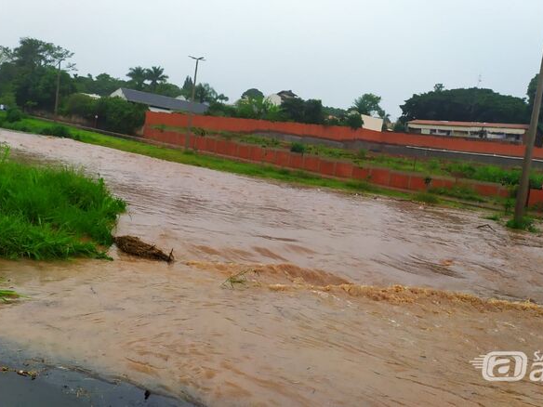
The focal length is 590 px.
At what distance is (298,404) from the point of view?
12.8ft

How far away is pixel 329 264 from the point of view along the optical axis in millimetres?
10111

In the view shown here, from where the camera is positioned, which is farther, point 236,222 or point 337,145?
point 337,145

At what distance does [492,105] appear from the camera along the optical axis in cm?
7046

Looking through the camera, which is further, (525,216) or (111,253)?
(525,216)

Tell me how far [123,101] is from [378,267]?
194 ft

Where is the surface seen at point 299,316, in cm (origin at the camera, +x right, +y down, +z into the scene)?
(30, 119, 620)

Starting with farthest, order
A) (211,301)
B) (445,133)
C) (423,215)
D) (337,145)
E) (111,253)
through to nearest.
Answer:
(445,133) → (337,145) → (423,215) → (111,253) → (211,301)

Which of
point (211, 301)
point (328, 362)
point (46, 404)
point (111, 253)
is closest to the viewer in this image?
point (46, 404)

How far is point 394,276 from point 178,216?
5.02 m

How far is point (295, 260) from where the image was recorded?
9998mm

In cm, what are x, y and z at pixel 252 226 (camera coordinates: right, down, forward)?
(-43, 51, 1319)

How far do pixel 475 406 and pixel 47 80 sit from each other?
78437 mm

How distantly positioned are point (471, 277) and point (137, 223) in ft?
20.5

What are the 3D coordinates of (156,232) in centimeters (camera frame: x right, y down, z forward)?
(-198, 50, 1016)

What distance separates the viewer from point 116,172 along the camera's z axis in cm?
2312

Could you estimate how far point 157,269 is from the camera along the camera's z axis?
24.7 ft

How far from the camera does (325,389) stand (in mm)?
4170

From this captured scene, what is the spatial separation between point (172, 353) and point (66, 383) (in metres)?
0.98

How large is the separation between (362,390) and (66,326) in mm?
2381

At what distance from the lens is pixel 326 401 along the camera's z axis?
3974 millimetres

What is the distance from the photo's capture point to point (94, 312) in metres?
5.22

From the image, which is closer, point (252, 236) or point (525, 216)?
point (252, 236)
